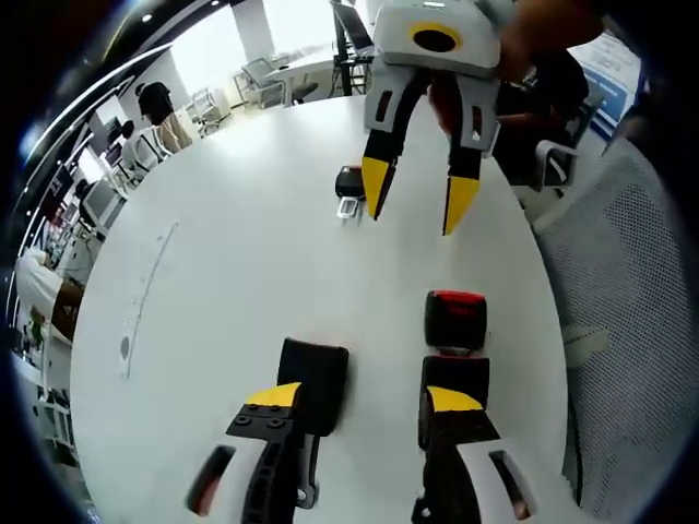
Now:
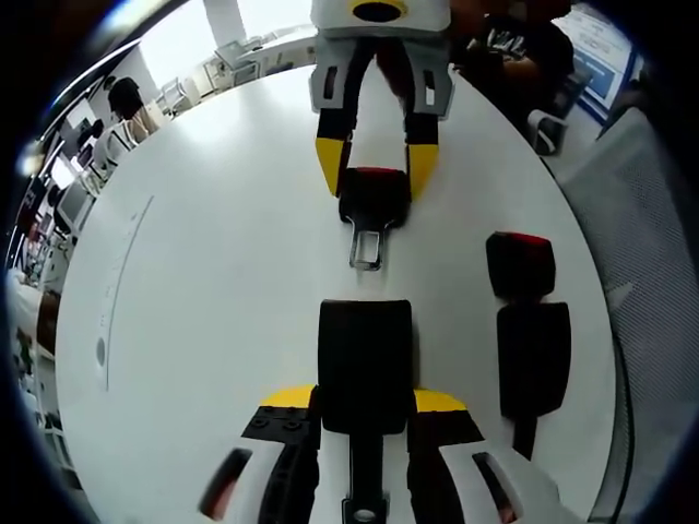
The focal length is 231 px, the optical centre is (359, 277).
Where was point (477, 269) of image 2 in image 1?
[420, 320]
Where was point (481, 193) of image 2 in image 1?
[442, 250]
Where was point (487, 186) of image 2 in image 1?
[452, 242]
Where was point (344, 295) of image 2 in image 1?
[311, 331]
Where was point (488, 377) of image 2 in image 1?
[413, 409]
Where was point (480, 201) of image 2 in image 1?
[439, 258]
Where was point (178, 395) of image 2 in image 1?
[188, 387]
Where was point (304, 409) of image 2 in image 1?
on the gripper
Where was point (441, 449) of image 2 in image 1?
on the gripper
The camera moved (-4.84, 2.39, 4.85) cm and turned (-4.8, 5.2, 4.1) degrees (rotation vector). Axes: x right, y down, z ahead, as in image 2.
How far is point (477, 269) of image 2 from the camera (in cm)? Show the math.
Match in image 1: (420, 320)
Lens distortion: too large to triangulate
Depth by eye ≈ 15.2 cm
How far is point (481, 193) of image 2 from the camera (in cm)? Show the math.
Match in image 1: (442, 250)
Lens distortion: too large to triangulate
Depth by eye ≈ 17.9 cm
